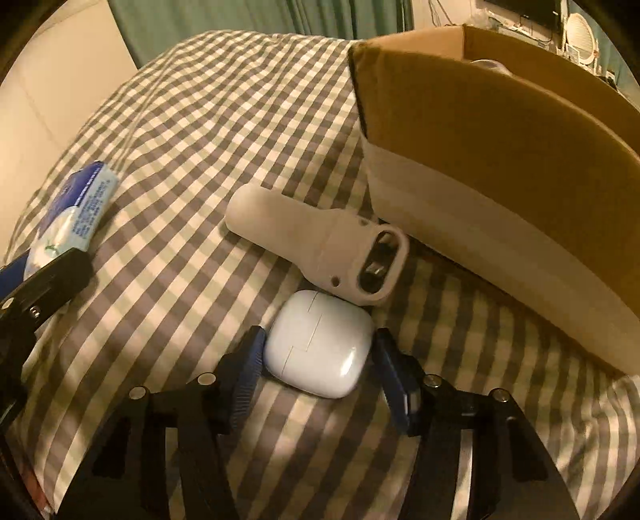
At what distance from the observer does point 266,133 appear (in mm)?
183

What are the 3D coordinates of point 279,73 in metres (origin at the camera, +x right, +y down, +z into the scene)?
(-0.044, -0.211, 0.203)

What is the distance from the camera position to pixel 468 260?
0.10m

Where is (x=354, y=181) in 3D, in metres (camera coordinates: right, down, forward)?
(0.023, -0.060, 0.160)

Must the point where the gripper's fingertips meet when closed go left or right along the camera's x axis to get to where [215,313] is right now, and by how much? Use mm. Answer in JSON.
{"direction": "left", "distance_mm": 56}

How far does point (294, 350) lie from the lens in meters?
0.10

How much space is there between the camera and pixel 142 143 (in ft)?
0.44

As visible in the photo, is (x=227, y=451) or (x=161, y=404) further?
(x=227, y=451)

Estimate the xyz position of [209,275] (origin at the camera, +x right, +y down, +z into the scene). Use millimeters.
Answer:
(-63, 4, 131)

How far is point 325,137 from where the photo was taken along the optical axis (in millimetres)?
177

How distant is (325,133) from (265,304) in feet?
0.46

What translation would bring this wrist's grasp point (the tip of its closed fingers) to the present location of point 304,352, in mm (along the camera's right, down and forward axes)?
(-7, -2, -32)

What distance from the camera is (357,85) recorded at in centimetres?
6.7

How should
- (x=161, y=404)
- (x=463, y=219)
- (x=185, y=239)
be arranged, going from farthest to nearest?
1. (x=185, y=239)
2. (x=463, y=219)
3. (x=161, y=404)

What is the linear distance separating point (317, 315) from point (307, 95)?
8.20 inches

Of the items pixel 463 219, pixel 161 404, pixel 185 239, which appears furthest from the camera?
pixel 185 239

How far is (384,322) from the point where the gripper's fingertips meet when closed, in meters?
0.03

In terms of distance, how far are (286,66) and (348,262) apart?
249mm

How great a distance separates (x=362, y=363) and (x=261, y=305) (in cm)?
6.5

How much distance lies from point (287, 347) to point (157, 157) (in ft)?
0.54

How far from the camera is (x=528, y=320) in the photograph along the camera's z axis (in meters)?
0.10

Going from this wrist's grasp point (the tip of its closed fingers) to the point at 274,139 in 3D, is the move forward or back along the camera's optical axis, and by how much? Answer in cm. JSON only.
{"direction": "forward", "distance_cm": 5.3}

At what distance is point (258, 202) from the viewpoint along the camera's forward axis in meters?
0.13

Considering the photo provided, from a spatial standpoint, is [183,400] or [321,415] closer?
[183,400]

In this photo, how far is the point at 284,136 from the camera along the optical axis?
0.598 feet

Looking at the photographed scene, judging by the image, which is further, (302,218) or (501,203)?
(302,218)

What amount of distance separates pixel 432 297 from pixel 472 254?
0.04 meters
